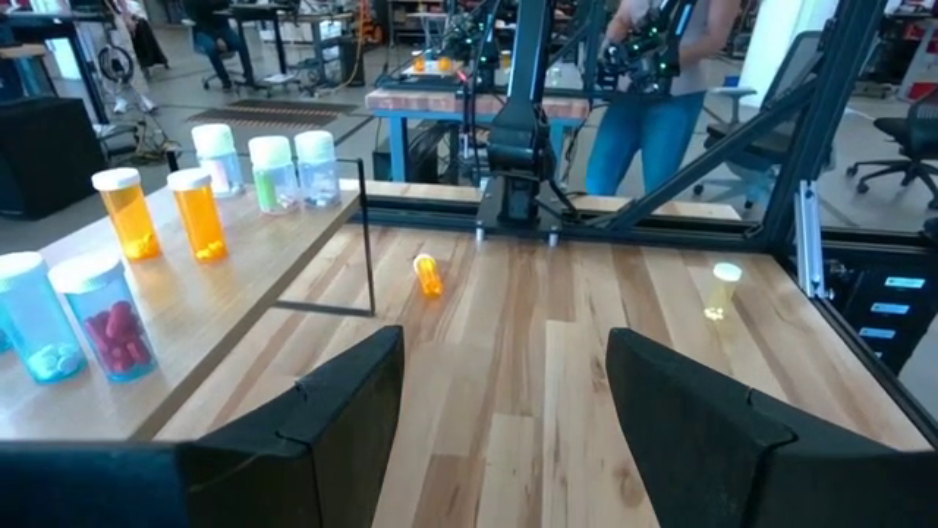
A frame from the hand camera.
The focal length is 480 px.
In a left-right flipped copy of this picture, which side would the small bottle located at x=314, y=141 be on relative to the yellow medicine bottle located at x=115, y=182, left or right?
left

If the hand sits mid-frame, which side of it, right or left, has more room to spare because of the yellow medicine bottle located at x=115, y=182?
right

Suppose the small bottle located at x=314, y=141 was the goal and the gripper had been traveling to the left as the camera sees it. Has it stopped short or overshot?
stopped short

